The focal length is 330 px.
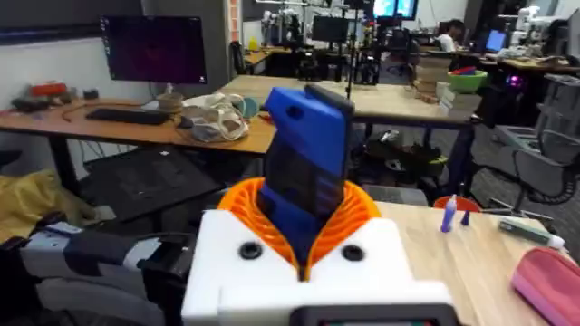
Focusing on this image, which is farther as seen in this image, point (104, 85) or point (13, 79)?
point (104, 85)

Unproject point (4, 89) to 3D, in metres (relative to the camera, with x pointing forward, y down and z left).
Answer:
(1.690, -0.351, 1.473)

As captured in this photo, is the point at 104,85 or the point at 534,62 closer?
the point at 104,85

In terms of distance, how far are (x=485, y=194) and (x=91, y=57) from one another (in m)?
2.901

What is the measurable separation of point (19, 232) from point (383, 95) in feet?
6.999

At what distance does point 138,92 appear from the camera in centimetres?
267.3

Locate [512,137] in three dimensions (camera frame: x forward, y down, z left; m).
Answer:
(2.954, -0.184, -1.949)

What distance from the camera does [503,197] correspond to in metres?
2.368

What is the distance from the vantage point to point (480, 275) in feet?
2.261

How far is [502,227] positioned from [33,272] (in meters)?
0.951

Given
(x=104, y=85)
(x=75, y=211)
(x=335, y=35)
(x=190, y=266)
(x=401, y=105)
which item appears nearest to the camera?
(x=190, y=266)

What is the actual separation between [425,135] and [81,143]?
95.41 inches

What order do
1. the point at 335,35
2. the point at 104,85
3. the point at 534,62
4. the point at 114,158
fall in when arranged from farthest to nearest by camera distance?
the point at 335,35
the point at 534,62
the point at 104,85
the point at 114,158

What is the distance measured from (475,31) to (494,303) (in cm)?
584.1

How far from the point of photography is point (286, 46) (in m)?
3.329

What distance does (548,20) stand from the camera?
371.6 centimetres

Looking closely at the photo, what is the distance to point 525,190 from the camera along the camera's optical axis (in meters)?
1.725

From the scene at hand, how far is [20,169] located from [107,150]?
559 millimetres

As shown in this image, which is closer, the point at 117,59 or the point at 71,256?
the point at 71,256

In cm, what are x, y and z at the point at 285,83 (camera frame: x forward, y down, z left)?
(261.5, -59.2, 6.3)

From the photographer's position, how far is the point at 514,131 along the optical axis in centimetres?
312.9

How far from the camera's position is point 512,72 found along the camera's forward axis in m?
3.554

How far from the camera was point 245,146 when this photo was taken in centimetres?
144.0
